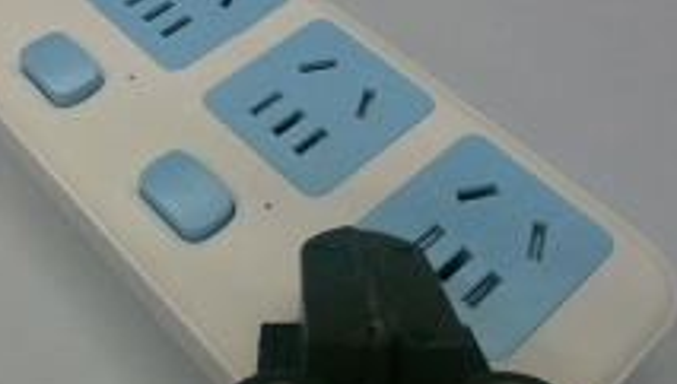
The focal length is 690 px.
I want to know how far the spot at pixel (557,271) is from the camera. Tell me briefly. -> Roughly 11.9 centimetres from the viewpoint.
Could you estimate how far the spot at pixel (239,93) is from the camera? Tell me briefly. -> 13.8 centimetres.
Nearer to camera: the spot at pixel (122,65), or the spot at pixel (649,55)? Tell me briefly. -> The spot at pixel (122,65).
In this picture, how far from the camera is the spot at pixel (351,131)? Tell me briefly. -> 13.4 centimetres or so.
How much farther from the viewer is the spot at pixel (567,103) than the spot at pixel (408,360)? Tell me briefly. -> 10.9 centimetres more distance.
